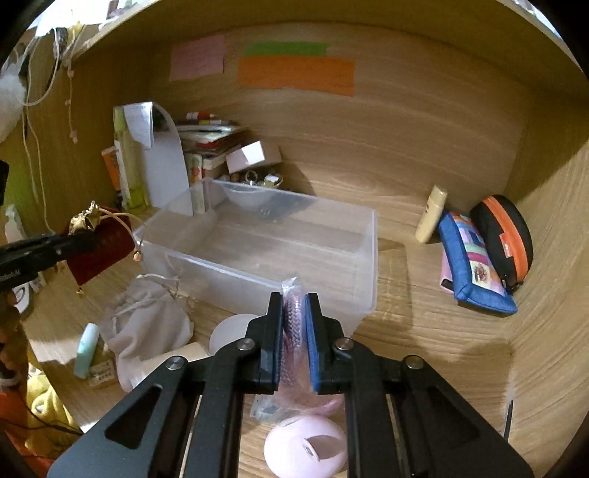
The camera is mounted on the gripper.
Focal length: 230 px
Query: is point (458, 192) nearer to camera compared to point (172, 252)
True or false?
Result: False
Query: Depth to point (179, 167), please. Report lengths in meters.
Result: Around 0.326 m
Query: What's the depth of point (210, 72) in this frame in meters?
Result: Around 0.326 m
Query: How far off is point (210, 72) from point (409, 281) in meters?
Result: Around 0.501 m
